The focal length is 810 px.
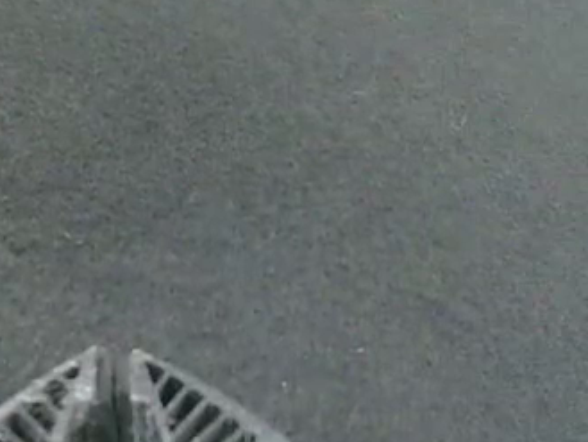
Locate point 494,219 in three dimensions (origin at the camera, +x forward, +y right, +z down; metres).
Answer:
(0.250, 0.058, 0.000)

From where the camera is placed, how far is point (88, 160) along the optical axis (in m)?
0.23

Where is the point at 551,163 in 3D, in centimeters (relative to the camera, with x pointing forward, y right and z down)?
(27.0, 7.9, -1.7)

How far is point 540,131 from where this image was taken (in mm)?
279

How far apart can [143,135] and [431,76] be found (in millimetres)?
103

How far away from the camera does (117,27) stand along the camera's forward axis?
0.878ft

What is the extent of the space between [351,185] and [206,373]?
0.258 feet

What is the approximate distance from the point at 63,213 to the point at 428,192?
10.8 centimetres

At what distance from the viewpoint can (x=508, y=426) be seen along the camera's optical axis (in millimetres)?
207

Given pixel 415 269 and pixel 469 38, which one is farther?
pixel 469 38

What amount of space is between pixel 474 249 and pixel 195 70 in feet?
0.34

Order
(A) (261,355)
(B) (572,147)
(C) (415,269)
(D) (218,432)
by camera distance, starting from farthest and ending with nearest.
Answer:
(B) (572,147) > (C) (415,269) > (A) (261,355) > (D) (218,432)

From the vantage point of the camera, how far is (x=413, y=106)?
27.4 centimetres

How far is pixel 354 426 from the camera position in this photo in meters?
0.20

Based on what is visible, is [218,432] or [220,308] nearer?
[218,432]

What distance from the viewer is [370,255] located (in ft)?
0.76

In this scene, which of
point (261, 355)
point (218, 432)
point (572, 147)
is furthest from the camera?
point (572, 147)

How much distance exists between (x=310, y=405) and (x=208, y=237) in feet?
0.18

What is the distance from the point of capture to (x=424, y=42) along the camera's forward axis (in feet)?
0.97

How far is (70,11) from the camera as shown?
26.8 cm

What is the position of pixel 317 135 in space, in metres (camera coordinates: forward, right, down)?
(0.256, 0.007, -0.026)

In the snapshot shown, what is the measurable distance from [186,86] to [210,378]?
10.3 cm

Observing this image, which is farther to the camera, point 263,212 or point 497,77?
point 497,77
